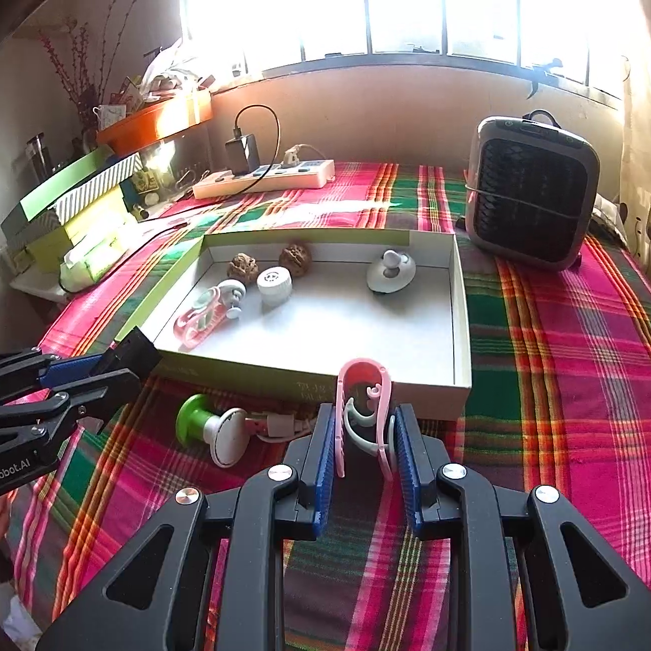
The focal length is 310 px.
how far away is the white bottle cap seen at column 274, row 281 from the small heater seen at column 533, row 175
[1] 12 centimeters [2] 23 centimeters
-> 2
For this photo, is the power strip or the small heater closer to the camera?
[1] the power strip [2] the small heater
-> 2
The white bottle cap seen at column 274, row 281 and the pink clip seen at column 360, row 371: which of them is farther from the lens?
[1] the pink clip [2] the white bottle cap
-> 2
Can you tell whether the white bottle cap seen at column 274, row 281 is broader than 1 centimeter?
[1] Yes [2] No
-> 1
The pink clip seen at column 360, row 371 from the power strip seen at column 313, row 173, distance?
[1] 38 centimeters [2] 17 centimeters
-> 1
